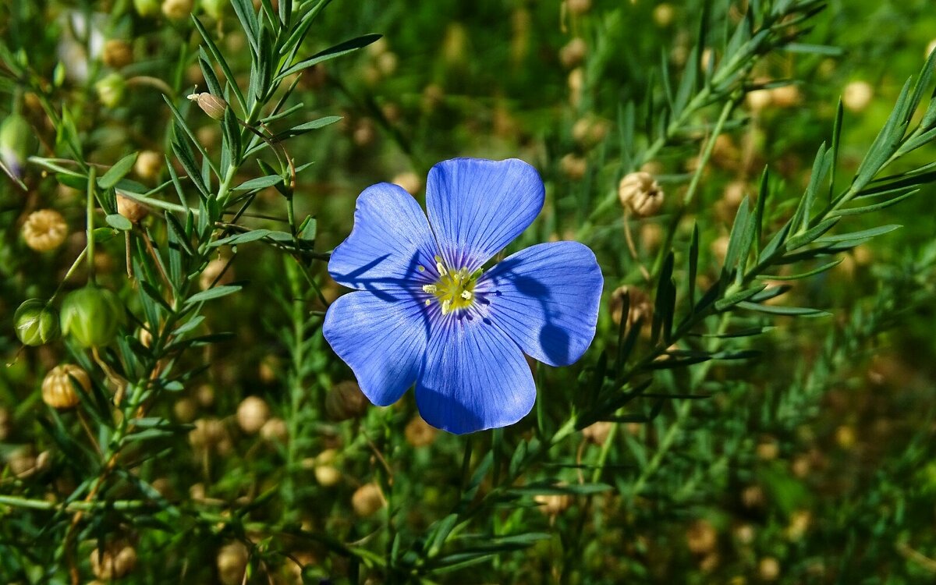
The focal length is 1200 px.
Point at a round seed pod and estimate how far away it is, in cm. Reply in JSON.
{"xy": [92, 317], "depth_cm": 11.5}
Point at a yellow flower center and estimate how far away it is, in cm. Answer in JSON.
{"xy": [451, 287], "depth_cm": 14.6}
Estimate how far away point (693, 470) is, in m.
0.171
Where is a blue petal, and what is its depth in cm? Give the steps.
Location: (546, 299)
Edge pixels: (505, 258), (589, 345)
Size in the image = √((589 − 505)² + (345 − 258)²) = 121 px
Physical size ≈ 1.3 cm
Depth = focal length × physical size ÷ size in the image = 1200 × 1.3 ÷ 121 = 12.9 cm
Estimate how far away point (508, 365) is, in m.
0.133
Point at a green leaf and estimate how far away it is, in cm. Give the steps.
Location: (329, 54)
Edge pixels: (273, 80), (382, 36)
Size in the image = √((382 − 273)² + (80 − 36)²) = 118 px
Physical size ≈ 1.1 cm
Depth = focal length × physical size ÷ size in the image = 1200 × 1.1 ÷ 118 = 11.2 cm
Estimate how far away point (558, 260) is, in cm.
13.1
